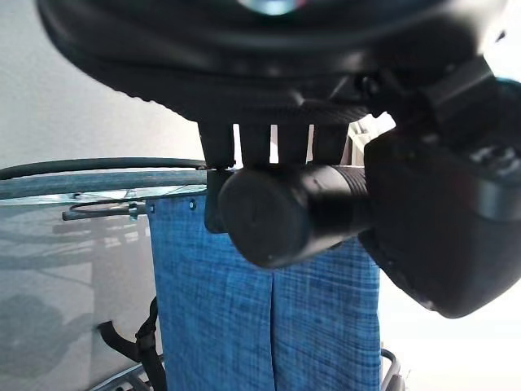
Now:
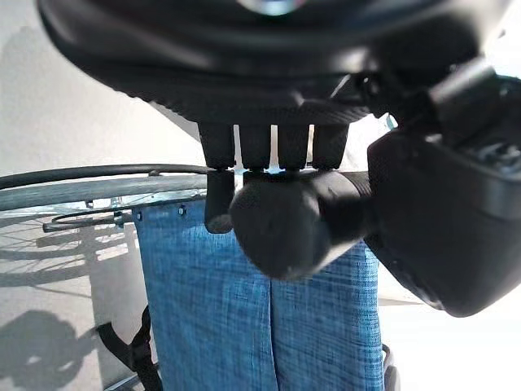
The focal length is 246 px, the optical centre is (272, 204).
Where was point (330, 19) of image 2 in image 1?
on the gripper
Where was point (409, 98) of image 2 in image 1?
on the gripper
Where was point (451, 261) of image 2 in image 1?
on the gripper
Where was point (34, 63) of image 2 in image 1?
hidden
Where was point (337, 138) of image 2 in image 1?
on the gripper
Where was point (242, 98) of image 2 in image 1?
on the gripper
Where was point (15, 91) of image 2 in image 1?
[129, 103]
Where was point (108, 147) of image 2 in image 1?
[189, 140]
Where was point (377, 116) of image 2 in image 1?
on the gripper
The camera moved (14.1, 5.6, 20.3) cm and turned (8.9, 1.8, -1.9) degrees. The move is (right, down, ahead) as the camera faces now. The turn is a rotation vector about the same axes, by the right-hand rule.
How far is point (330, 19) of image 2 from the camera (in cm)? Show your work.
Match in image 1: it moves with the camera, so can't triangulate
Estimated depth ≈ 5.2 cm
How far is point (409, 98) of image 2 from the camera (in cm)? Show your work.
Match in image 1: it moves with the camera, so can't triangulate
Estimated depth ≈ 6.0 cm
